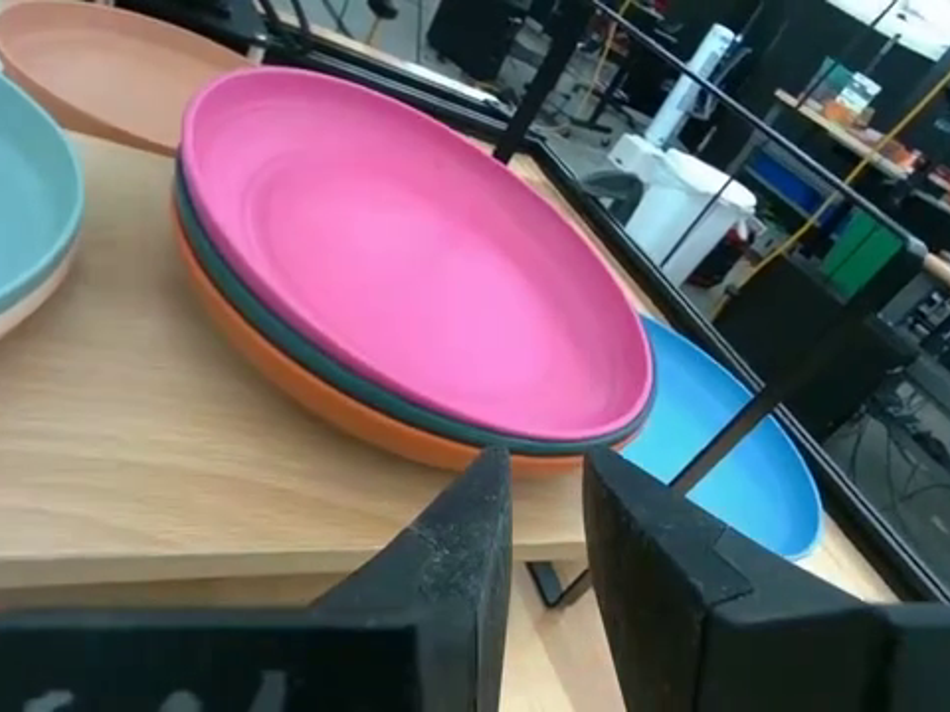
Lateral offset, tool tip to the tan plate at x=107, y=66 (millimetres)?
left by 255
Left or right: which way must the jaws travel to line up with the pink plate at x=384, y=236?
left
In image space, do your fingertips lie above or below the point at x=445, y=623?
above
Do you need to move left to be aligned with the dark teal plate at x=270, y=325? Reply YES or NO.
YES
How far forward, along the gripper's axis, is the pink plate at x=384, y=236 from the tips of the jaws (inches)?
7.5
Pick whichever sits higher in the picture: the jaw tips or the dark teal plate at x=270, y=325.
the dark teal plate at x=270, y=325
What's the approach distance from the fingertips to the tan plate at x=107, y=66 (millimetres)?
343
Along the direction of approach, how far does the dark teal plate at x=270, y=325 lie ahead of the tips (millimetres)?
71
